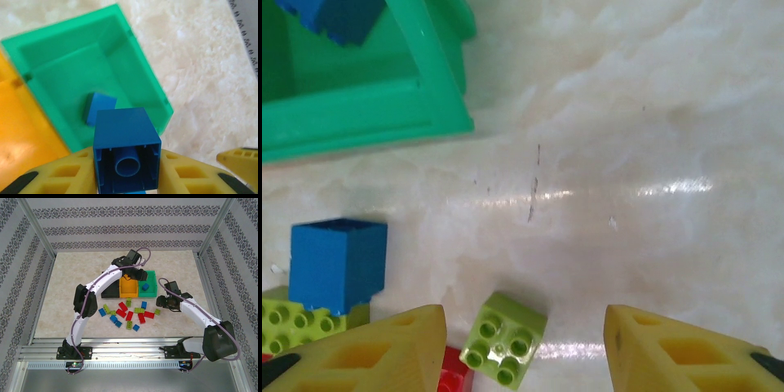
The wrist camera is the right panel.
<question>left or right of the gripper, the loose blue lego located at (337, 261)?</question>
<answer>Left.</answer>
<question>How far does the hand have to reach forward to get level with the loose blue lego located at (337, 261)?</question>
<answer>Approximately 5.4 centimeters.</answer>
